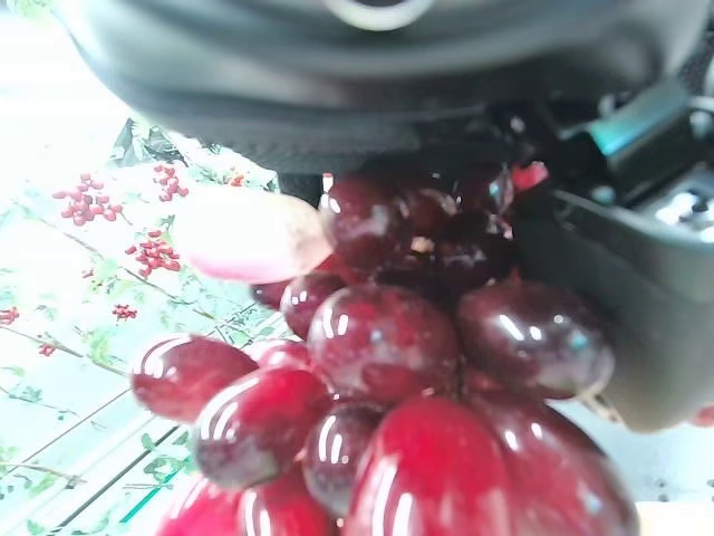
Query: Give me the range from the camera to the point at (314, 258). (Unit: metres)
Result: 0.081
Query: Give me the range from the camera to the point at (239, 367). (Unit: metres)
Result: 0.083
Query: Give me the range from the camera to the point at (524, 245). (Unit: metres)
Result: 0.071
